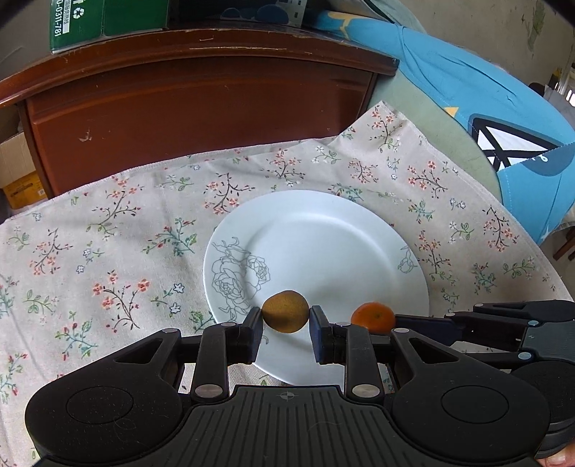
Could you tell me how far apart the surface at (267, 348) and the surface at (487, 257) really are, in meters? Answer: 0.281 meters.
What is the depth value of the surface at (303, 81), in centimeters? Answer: 28.3 centimeters.
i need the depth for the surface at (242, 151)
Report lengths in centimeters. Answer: 32.4 centimeters.
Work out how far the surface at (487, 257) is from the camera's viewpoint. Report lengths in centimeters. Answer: 26.6 centimeters.
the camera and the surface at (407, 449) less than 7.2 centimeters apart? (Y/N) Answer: Y.
